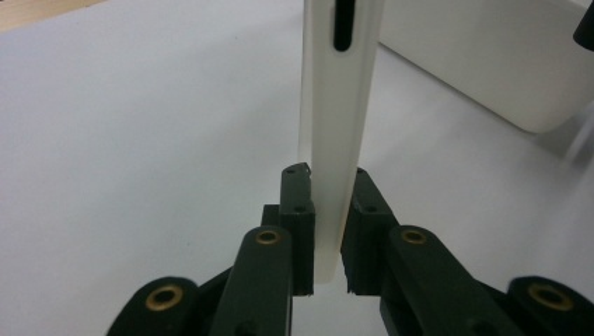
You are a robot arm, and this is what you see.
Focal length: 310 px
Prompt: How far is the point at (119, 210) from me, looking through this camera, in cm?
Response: Around 18 centimetres.

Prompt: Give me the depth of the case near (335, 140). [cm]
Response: I'd say 7 centimetres.

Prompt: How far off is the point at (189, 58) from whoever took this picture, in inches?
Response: The depth is 11 inches.

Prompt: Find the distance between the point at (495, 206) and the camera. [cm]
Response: It's about 21 centimetres away.

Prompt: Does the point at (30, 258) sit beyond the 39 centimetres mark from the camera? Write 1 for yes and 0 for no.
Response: 0

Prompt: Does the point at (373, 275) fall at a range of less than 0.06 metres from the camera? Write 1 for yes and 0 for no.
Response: 0

